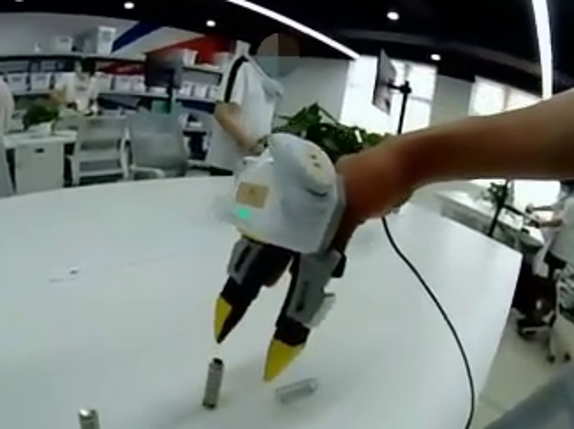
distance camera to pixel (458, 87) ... 17.3 ft.
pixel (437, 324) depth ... 2.1 ft.
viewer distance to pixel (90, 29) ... 16.2 ft.
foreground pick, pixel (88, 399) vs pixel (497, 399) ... Pixel (88, 399).
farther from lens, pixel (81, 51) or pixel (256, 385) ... Pixel (81, 51).
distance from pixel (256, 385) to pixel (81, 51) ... 20.3 ft.
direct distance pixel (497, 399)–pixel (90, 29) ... 22.0 ft.
